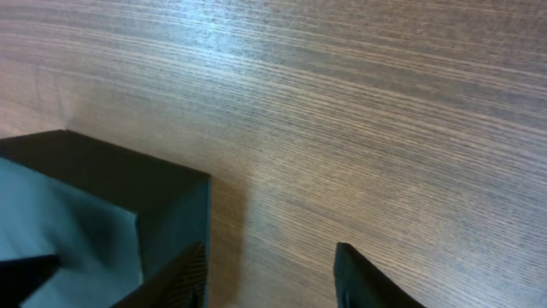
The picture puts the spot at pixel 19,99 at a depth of 33 cm.
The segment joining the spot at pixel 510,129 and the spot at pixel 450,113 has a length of 3 cm.
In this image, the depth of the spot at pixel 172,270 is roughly 7 cm.
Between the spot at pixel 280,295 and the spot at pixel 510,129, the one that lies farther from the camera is the spot at pixel 280,295.
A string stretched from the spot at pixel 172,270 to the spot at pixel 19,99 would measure 39 cm.
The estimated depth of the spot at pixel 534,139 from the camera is 15 cm.
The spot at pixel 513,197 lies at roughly 16 cm from the camera.
